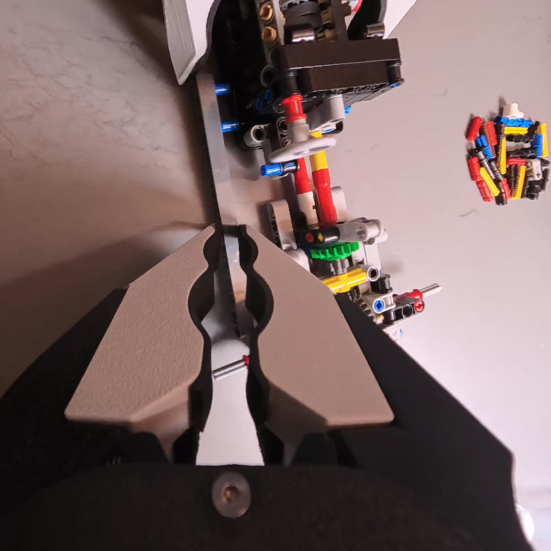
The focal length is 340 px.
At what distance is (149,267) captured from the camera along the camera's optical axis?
5.63 inches

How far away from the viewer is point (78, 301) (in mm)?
131

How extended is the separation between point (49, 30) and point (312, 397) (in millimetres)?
160

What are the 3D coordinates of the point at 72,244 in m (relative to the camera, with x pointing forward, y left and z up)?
(0.127, 0.085, 0.013)

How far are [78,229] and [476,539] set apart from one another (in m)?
0.144

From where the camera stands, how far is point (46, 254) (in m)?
0.123

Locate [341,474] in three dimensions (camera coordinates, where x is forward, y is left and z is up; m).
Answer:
(0.055, -0.009, -0.031)

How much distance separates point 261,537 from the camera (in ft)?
0.155

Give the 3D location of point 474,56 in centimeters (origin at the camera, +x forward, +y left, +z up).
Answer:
(22.7, -12.4, 14.1)

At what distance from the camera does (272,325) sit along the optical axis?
8.6 centimetres

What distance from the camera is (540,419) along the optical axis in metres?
0.296

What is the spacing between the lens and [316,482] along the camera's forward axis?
5.4cm

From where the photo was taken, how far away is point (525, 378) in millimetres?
283

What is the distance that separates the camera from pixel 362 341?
0.085 meters
